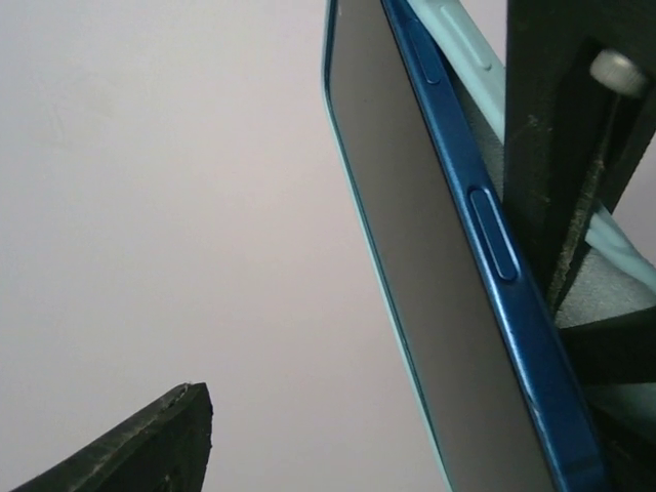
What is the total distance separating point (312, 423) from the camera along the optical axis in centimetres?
40.4

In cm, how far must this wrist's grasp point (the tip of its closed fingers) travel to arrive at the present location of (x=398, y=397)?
31.5

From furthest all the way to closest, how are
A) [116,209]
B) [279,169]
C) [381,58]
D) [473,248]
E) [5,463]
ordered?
[5,463] → [116,209] → [279,169] → [381,58] → [473,248]

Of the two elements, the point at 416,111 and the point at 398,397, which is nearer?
the point at 416,111

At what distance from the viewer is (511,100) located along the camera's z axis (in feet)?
0.188

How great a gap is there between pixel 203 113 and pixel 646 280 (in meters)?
0.375

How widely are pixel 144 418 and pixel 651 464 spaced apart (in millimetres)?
76

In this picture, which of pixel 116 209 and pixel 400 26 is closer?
pixel 400 26

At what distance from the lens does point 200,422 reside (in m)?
0.095

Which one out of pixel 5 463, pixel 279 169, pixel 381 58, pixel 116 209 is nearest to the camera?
pixel 381 58

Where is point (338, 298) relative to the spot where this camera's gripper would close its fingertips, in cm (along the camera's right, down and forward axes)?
(0.2, 1.2, 29.3)

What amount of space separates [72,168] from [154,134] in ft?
0.274

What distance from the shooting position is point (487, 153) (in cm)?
8.9

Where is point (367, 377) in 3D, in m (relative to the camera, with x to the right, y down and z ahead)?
(0.036, 0.116, 0.391)

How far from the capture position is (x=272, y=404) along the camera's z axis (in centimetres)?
40.8

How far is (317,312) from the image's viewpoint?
39.2 centimetres

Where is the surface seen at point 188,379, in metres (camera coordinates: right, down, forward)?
(-0.129, 0.124, 0.419)

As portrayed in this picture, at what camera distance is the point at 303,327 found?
39.6cm

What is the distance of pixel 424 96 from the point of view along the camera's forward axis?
0.289 ft

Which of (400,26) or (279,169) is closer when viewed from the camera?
(400,26)

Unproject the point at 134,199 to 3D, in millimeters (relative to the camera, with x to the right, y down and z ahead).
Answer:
(-171, -41, 405)

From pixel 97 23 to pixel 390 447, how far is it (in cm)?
45.1

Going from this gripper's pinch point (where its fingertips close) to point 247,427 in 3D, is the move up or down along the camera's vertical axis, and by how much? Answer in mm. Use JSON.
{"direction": "down", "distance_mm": 134}

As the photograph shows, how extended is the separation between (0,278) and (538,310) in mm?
498

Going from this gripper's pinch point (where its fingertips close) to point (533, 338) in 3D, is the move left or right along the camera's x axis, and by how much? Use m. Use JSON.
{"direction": "right", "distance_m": 0.027}

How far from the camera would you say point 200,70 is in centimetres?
38.4

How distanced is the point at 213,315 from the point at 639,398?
37.2 cm
